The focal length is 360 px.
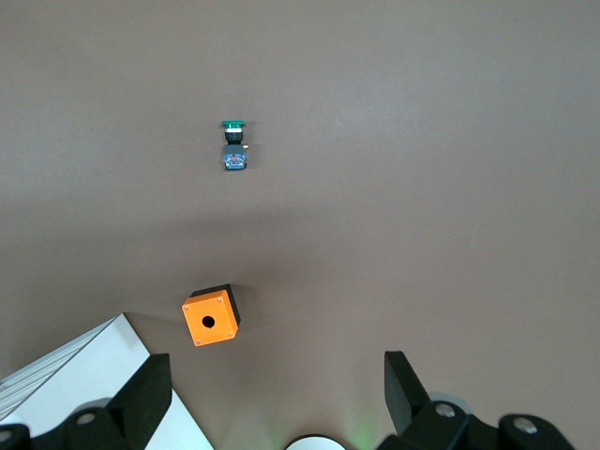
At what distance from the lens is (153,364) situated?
0.137m

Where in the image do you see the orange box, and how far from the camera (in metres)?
(208, 319), 0.620 metres

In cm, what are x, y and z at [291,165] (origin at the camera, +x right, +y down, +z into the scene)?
(-1.9, -10.4, 61.7)

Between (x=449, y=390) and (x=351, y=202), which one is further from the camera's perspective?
(x=449, y=390)

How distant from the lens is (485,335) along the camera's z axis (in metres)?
0.670

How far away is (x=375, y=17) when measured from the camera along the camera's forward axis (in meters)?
0.567

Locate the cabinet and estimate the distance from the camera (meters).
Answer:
[84,375], 0.517 meters

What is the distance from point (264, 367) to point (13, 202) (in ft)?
1.779

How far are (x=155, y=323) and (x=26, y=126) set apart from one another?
1.339 feet

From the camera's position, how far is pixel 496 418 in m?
0.706

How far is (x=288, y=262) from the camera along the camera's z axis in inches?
25.60

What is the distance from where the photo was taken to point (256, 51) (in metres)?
0.581

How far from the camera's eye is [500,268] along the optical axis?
0.644 meters

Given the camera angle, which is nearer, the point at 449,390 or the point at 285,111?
the point at 285,111

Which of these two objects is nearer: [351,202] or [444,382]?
[351,202]

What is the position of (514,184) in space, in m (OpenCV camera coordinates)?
(0.361, -0.072, 0.614)

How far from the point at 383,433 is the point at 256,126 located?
63.9 cm

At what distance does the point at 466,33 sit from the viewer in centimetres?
56.8

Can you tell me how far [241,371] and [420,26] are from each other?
2.232 feet
